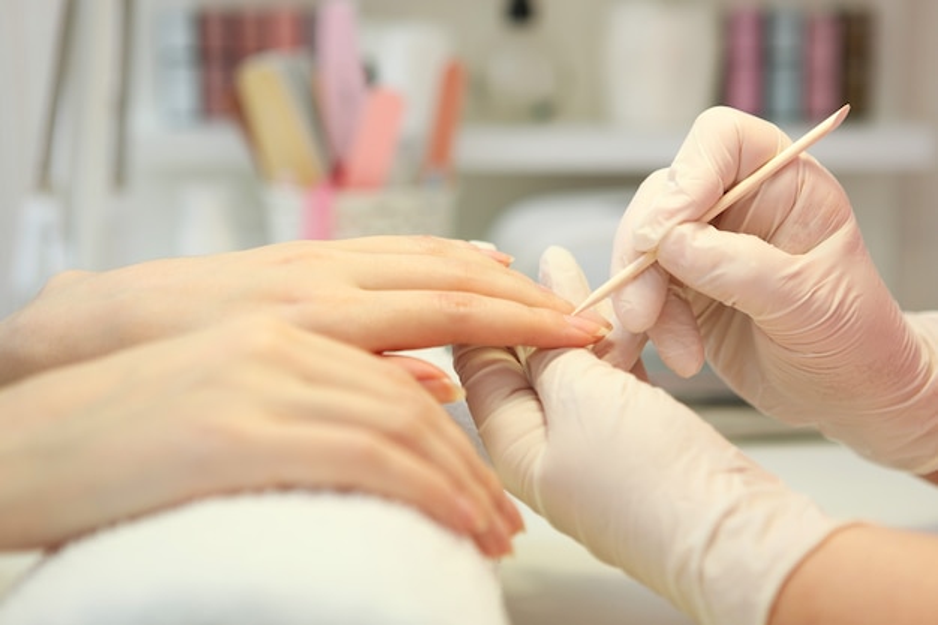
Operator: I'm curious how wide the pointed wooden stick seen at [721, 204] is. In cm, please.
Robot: 0.3 cm.
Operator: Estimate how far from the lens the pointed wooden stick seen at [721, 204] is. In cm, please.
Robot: 55.6 cm.
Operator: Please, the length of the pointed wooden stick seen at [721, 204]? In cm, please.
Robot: 11.0 cm.
